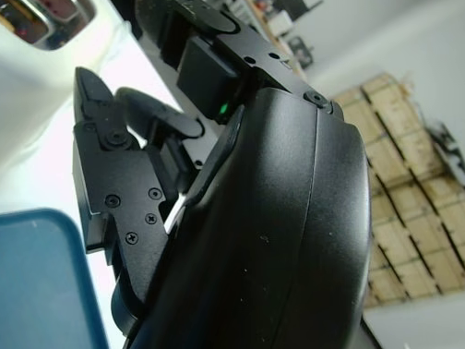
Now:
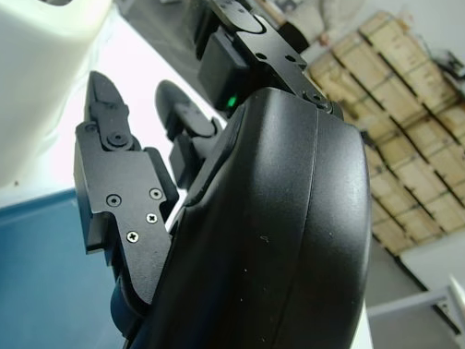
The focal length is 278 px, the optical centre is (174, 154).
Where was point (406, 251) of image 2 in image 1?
[369, 309]
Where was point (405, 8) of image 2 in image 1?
[408, 75]
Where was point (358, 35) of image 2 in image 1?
[359, 91]
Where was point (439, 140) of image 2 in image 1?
[419, 207]
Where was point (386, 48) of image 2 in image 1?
[383, 109]
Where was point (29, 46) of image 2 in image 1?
[8, 85]
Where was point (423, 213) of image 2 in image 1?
[391, 275]
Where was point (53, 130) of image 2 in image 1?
[34, 143]
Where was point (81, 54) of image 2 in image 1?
[64, 95]
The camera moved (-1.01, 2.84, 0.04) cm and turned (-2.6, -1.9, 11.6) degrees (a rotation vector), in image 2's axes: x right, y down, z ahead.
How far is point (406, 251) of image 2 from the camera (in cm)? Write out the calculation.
Same point in image 1: (369, 309)
Lens distortion: small
Corrected for the turn = (369, 309) rotated by (2.6, 1.9, -11.6) degrees = (405, 254)
Disparity in y = 254 - 251 = 3 px, too small to triangulate
Depth ≈ 278.7 cm
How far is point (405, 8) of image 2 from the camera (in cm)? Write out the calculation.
Same point in image 1: (408, 75)
Lens distortion: too large to triangulate
Depth ≈ 247.4 cm
